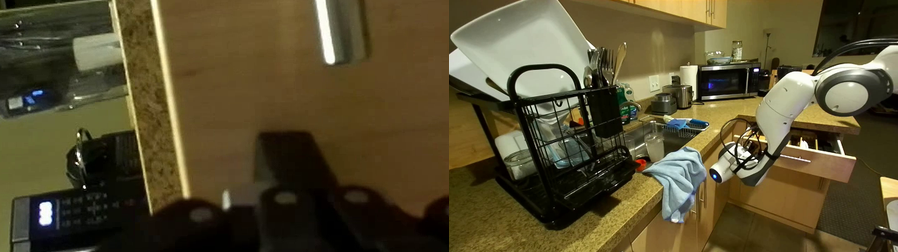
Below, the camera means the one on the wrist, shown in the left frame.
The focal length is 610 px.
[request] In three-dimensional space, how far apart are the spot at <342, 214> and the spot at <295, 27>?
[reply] 0.069 meters
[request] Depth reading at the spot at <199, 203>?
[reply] 0.122 meters
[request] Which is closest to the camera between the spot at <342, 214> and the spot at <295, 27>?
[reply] The spot at <342, 214>
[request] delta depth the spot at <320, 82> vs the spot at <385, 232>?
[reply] 0.063 meters
